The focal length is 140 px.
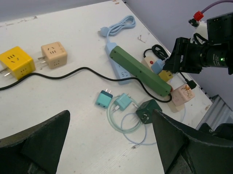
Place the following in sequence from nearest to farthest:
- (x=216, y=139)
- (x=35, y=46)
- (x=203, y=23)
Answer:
(x=216, y=139) → (x=203, y=23) → (x=35, y=46)

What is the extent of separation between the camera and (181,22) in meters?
0.640

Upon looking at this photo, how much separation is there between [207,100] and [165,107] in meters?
0.251

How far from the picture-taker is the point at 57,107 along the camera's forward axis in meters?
0.408

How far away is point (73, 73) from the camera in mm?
467

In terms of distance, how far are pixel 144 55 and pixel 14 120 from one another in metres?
0.499

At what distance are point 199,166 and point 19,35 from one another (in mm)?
574

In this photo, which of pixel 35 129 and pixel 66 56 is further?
pixel 66 56

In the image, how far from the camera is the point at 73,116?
1.355ft

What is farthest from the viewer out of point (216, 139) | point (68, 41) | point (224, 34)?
point (68, 41)

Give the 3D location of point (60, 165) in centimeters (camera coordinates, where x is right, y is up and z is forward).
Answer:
(-14.7, -19.5, 35.2)

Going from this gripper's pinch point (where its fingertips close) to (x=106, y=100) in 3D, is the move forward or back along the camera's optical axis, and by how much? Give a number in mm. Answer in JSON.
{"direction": "forward", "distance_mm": 294}

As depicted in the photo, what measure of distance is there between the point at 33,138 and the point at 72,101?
0.361 meters

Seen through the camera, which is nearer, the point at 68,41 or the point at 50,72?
the point at 50,72

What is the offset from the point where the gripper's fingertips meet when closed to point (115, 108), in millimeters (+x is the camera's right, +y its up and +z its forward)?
(-2, -40, 306)

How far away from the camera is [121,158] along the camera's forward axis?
1.351 feet

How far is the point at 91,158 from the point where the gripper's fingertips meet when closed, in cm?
29.7

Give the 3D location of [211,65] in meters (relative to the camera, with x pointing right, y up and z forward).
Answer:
(0.233, 0.059, 0.354)

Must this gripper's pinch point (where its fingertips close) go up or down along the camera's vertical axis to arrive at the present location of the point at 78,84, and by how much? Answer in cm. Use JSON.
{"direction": "up", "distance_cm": 3.6}

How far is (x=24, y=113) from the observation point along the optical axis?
1.219 feet

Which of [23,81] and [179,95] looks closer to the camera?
[23,81]

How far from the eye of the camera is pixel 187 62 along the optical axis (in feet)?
1.337

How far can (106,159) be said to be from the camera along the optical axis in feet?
1.297

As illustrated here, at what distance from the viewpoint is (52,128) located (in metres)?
0.105

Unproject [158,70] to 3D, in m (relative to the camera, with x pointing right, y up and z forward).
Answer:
(0.151, 0.068, 0.535)

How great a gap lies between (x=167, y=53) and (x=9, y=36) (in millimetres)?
640

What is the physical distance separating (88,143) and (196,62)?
1.233 ft
